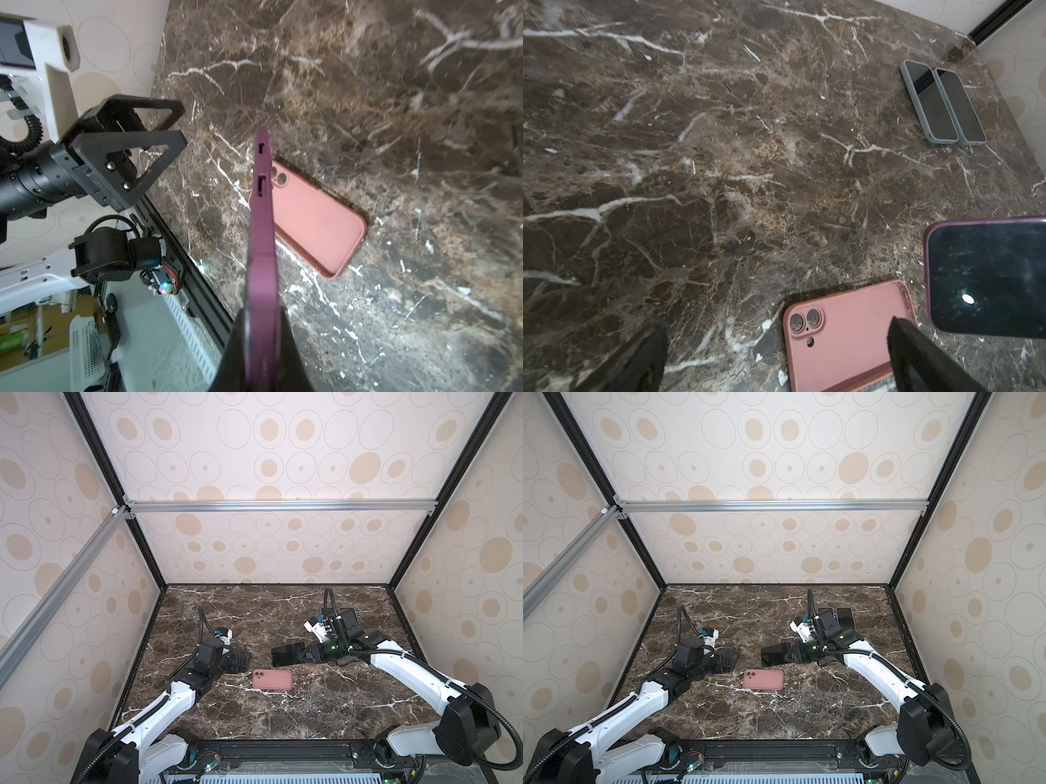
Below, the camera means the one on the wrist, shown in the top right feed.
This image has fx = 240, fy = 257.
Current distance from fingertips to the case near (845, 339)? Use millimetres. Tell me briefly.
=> The case near (845, 339) sits 159 millimetres from the gripper's fingertips.
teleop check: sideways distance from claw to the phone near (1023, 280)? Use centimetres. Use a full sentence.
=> The TCP must translate sideways to align with the phone near (1023, 280), by 14.7 centimetres right.
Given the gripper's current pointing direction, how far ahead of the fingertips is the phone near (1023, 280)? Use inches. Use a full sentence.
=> Along the tool axis, the phone near (1023, 280) sits beyond the tool tip by 1.6 inches.
